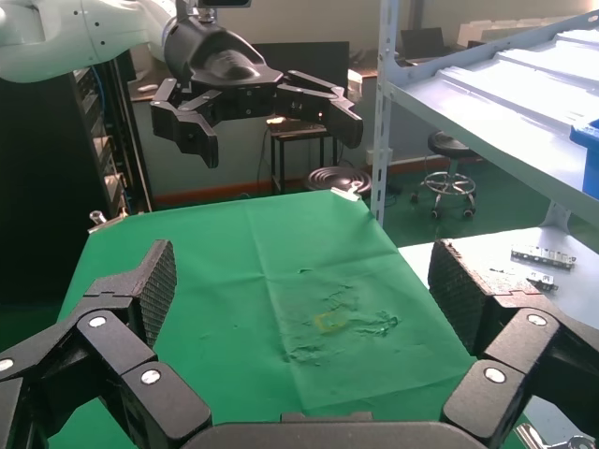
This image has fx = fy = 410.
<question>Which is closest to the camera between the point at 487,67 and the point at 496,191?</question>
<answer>the point at 487,67</answer>
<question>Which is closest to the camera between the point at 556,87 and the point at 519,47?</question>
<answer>the point at 556,87</answer>
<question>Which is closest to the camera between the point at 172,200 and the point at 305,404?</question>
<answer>the point at 305,404</answer>
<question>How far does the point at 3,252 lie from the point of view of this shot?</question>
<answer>about 188.7 centimetres</answer>
